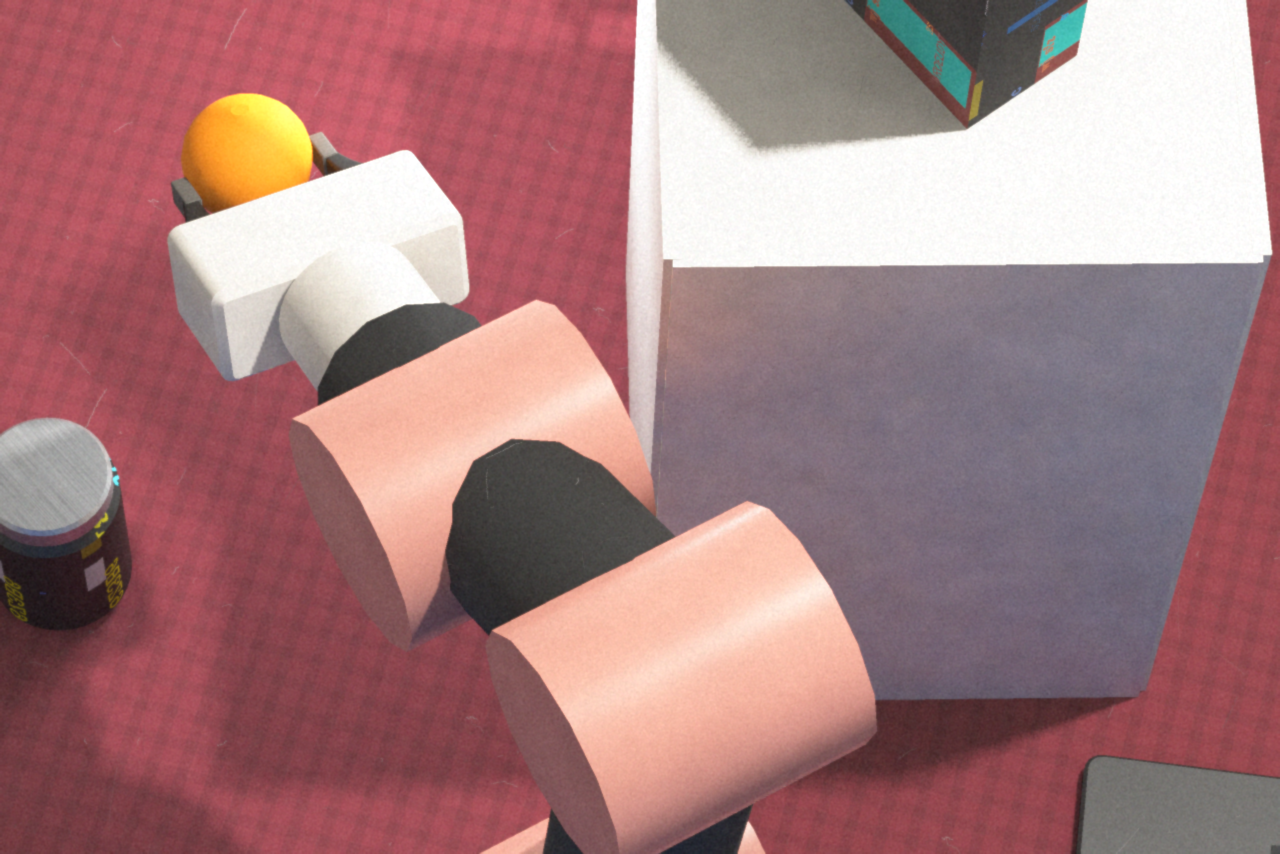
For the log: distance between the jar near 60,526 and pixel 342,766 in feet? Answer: 0.6ft
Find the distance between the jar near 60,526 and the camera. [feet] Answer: 7.3ft
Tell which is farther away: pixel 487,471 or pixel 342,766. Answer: pixel 342,766
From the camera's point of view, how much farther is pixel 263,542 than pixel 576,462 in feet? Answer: 1.5ft
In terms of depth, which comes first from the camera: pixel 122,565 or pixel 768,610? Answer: pixel 768,610
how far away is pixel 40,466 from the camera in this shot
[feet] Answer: 7.4ft
